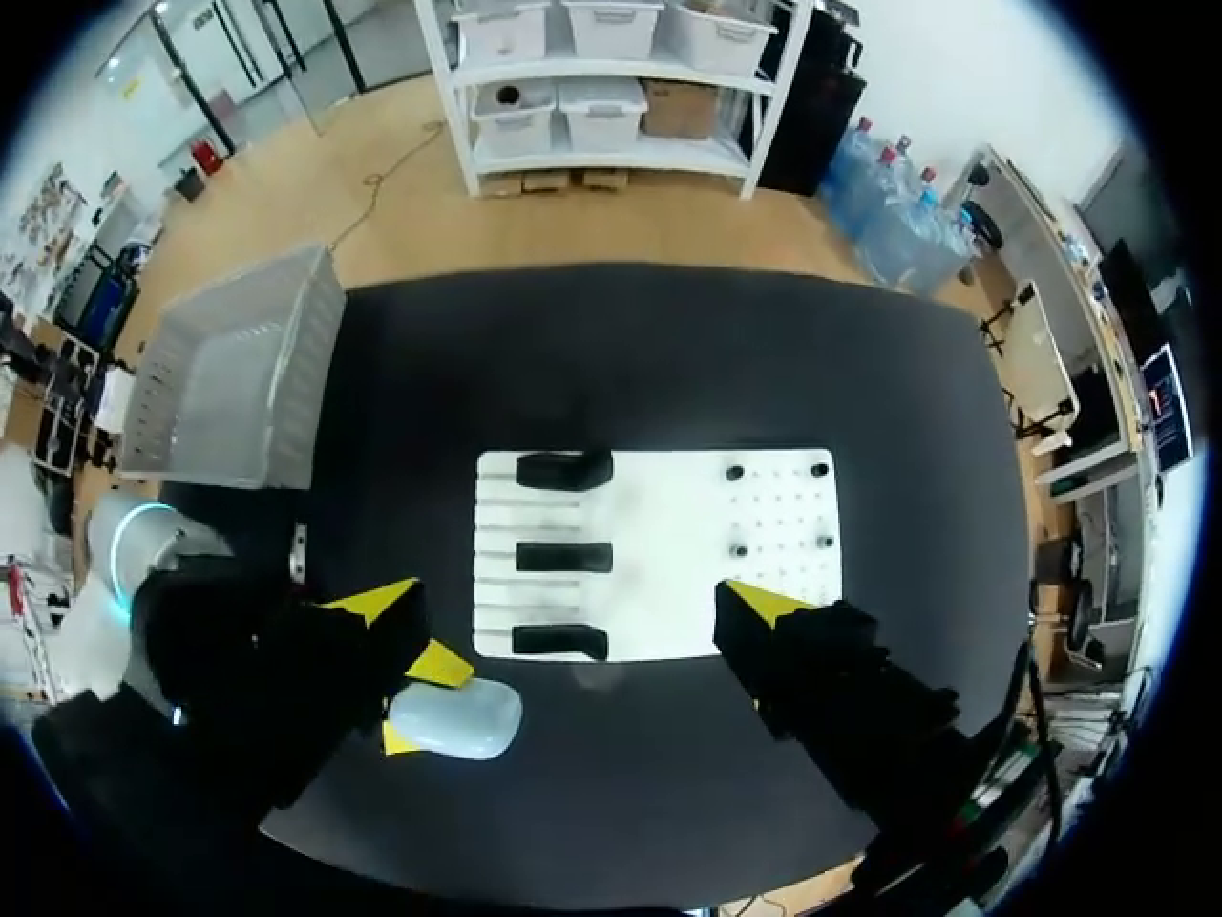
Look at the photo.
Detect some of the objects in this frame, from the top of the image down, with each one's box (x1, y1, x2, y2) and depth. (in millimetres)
white storage bin: [472, 80, 556, 157], 1045 mm
white metal shelf: [474, 117, 750, 178], 1244 mm
brown cardboard box: [582, 168, 628, 191], 1335 mm
brown cardboard box: [523, 170, 571, 193], 1342 mm
brown cardboard box: [481, 174, 523, 199], 1359 mm
white pegboard: [472, 449, 842, 661], 292 mm
black plastic handle: [516, 541, 613, 573], 264 mm
black plastic handle: [512, 623, 609, 661], 239 mm

